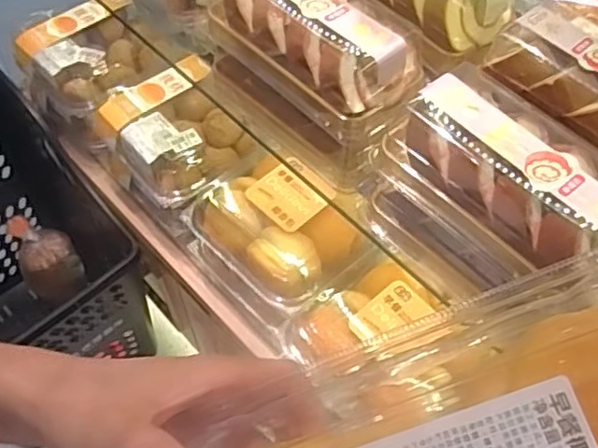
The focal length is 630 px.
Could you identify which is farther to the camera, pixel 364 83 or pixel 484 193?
pixel 364 83

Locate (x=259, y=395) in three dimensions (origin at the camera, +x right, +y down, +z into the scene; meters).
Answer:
(-0.017, 0.074, 0.275)

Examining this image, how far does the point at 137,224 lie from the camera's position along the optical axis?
102.7 cm

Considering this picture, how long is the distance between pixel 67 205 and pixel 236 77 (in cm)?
87.2

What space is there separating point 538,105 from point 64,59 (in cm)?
72.0

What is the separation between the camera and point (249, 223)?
81.4 centimetres

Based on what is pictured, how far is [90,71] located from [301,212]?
0.408 meters

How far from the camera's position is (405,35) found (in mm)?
519

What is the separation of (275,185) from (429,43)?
0.334 m

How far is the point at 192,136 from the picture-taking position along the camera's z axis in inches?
34.29

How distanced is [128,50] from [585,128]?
755mm

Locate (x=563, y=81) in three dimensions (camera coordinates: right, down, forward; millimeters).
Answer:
(219, -118, 499)

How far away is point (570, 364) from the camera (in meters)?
0.190

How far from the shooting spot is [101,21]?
1.009 metres

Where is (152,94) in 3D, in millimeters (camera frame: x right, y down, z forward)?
(-212, -189, 923)

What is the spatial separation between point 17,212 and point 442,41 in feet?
3.484

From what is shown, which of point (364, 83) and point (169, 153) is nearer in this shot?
point (364, 83)

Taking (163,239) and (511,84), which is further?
(163,239)

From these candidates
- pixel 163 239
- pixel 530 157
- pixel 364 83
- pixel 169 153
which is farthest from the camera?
pixel 163 239

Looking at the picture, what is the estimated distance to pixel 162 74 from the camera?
0.926 m

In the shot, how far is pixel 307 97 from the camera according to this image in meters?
0.542

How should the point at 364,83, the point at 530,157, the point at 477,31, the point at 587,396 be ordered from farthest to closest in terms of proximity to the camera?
the point at 477,31 → the point at 364,83 → the point at 530,157 → the point at 587,396

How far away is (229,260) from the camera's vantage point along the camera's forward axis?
815 mm
